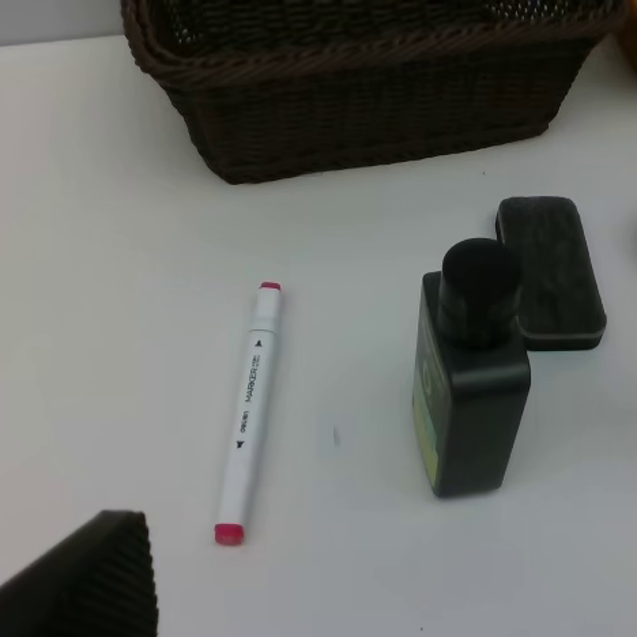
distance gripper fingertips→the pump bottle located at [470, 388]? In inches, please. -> roughly 7.9 inches
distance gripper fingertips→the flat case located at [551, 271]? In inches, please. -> roughly 14.4 inches
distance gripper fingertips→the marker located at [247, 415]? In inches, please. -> roughly 11.8 inches
